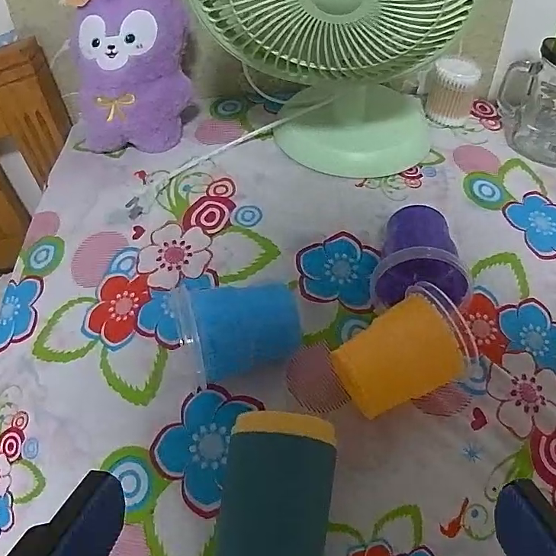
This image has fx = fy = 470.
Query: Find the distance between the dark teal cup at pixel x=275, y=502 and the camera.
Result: 257 mm, roughly.
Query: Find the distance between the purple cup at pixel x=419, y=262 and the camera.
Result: 322 mm, roughly.
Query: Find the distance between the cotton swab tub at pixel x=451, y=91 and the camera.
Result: 463 mm, roughly.
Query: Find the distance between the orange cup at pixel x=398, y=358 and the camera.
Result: 297 mm, roughly.
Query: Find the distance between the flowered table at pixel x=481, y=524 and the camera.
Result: 295 mm, roughly.
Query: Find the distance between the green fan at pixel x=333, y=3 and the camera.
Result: 256 mm, roughly.
